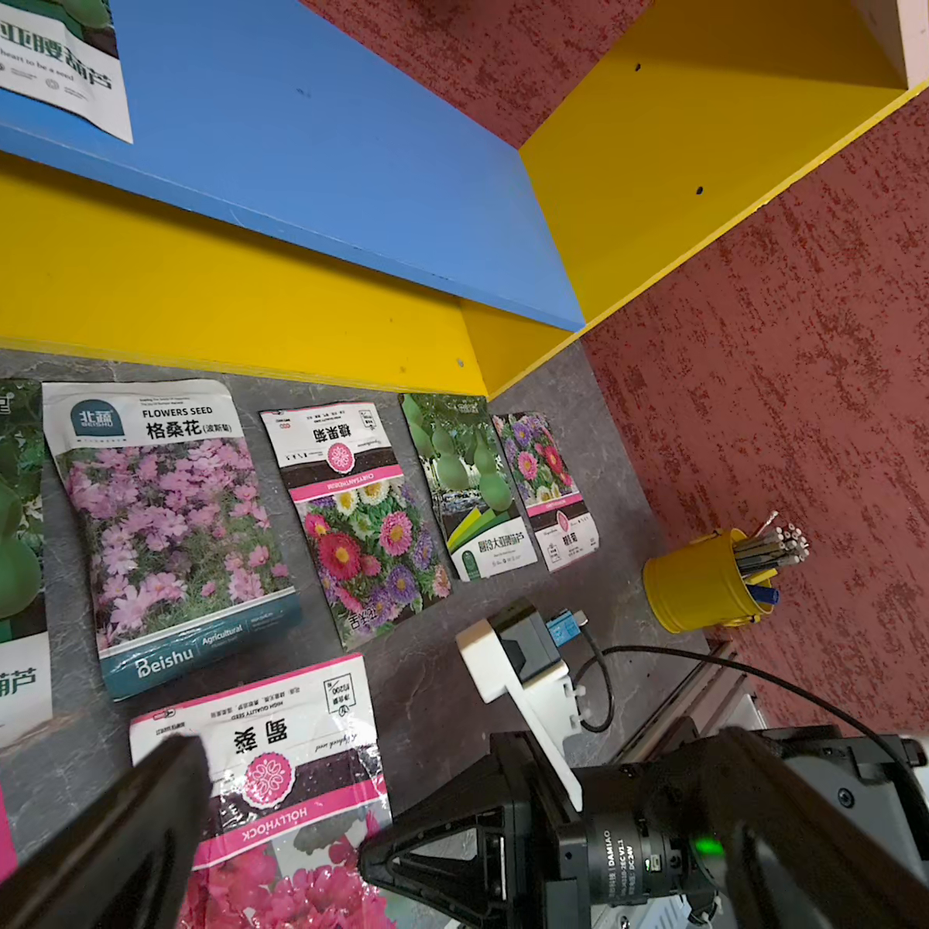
Query: Is the blue board @ (x=293, y=140) neither right of the centre nor in the exact middle of the photo?
Result: yes
Query: Is the blue board @ (x=293, y=140) neither right of the centre nor in the exact middle of the photo?
Result: yes
